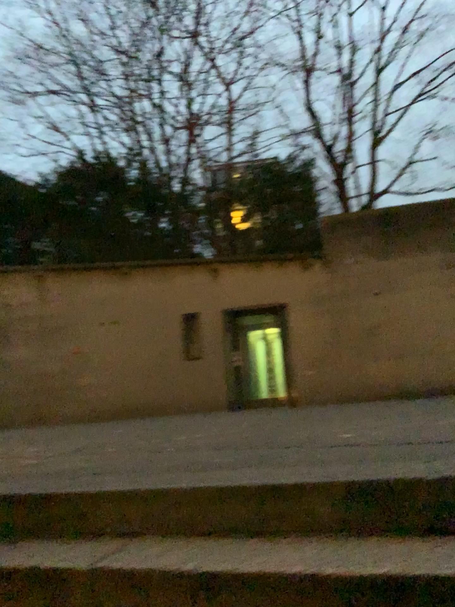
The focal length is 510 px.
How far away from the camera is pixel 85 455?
3926 millimetres

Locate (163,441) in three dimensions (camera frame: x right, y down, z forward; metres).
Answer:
(-0.51, 1.16, 4.09)

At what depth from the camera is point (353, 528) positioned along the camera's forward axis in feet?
5.08

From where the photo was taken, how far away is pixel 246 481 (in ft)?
5.77

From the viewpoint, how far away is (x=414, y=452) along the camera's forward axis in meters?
1.76

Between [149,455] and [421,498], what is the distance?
2292 millimetres

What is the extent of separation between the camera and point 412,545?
53.2 inches

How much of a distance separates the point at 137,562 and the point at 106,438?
10.4 feet

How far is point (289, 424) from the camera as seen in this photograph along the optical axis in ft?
14.2

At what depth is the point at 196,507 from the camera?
175 cm

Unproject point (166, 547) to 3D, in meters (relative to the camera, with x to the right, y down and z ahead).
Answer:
(-0.18, 0.77, 1.55)

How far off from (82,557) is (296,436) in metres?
2.63

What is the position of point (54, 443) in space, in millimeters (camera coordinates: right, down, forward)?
(-1496, 1274, 4410)

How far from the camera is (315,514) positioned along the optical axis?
62.8 inches

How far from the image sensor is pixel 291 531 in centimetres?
161
